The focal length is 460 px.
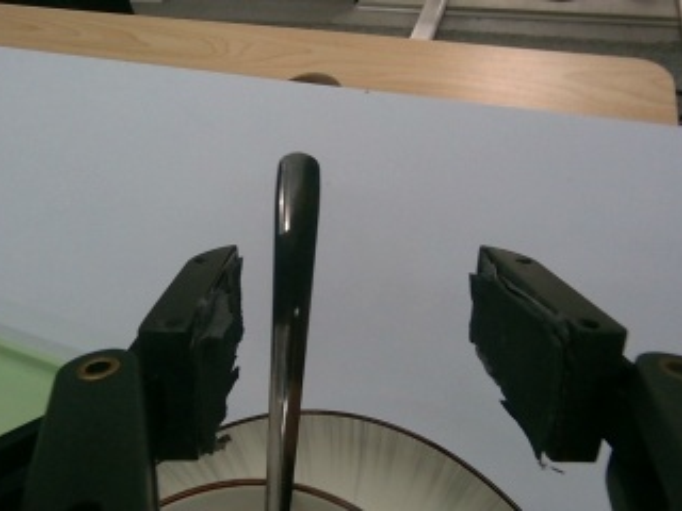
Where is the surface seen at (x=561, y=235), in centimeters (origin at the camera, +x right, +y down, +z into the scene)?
(11.2, -1.0, 24.2)

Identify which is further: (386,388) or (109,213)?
(109,213)

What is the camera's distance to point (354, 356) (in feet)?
0.70

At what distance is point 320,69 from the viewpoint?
1.211ft

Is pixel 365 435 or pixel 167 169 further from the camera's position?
pixel 167 169

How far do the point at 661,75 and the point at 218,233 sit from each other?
0.33m

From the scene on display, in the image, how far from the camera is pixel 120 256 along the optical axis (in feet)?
0.83

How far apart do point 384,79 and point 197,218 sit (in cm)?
18.6

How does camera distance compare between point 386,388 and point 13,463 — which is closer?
point 13,463

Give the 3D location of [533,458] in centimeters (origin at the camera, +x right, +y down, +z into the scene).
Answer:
(7.6, 8.1, 18.6)

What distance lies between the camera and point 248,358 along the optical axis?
0.705ft

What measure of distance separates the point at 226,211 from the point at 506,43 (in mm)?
1457

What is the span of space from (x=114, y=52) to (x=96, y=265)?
0.26 meters

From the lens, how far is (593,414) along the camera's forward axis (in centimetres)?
7.3

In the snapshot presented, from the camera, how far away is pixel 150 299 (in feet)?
0.77

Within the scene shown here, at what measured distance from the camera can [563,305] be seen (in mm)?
78

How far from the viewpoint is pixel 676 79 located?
131.8cm
